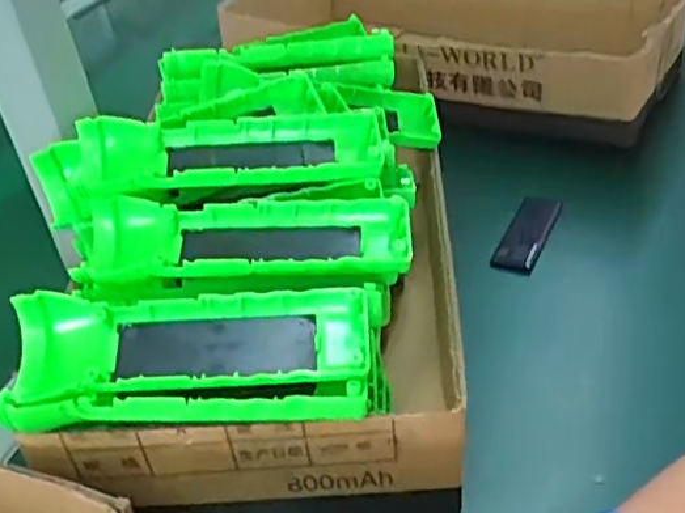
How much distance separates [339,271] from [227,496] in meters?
0.12

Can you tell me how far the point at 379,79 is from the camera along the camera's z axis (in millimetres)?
571

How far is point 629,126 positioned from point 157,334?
1.457 feet

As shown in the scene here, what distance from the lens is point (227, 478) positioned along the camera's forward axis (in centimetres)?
38.3

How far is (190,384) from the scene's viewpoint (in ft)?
1.16

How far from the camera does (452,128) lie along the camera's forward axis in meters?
0.70

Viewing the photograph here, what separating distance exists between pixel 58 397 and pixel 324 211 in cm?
15.6

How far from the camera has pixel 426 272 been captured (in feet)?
1.80

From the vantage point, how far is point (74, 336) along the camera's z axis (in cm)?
37.5

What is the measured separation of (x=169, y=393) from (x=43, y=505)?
0.255 feet

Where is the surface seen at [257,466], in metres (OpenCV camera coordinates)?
(-0.040, 0.099, 0.378)

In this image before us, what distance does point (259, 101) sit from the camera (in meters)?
0.48

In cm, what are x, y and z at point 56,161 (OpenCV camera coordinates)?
(-16.0, -5.3, 45.6)

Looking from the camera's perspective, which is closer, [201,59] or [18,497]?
[18,497]

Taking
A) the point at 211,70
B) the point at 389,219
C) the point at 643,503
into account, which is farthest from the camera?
the point at 211,70

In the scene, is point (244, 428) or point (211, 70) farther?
point (211, 70)

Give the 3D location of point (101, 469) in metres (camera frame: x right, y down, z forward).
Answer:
(-0.113, 0.100, 0.380)

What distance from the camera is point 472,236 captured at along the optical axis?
0.59 meters

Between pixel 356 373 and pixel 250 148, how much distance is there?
0.539ft

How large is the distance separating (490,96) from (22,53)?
37.7 centimetres

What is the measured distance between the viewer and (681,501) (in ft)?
1.12

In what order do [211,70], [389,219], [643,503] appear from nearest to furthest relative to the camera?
[643,503] → [389,219] → [211,70]

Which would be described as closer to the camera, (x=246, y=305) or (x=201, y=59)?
(x=246, y=305)
